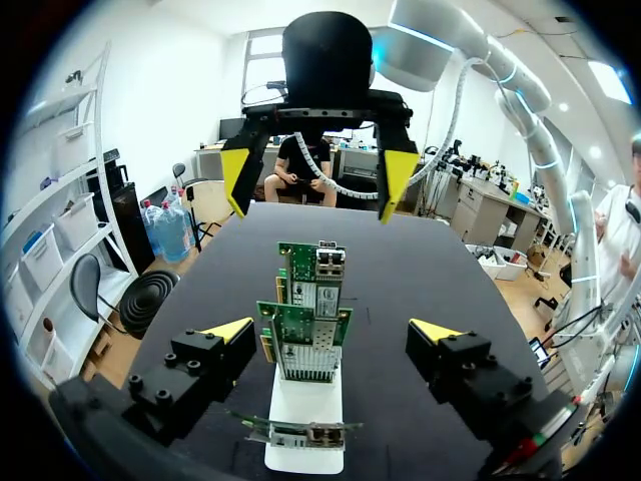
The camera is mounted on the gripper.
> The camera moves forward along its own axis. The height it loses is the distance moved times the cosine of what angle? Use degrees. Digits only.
58
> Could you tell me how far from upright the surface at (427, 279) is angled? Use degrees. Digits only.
90
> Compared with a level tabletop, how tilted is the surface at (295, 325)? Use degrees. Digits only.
86
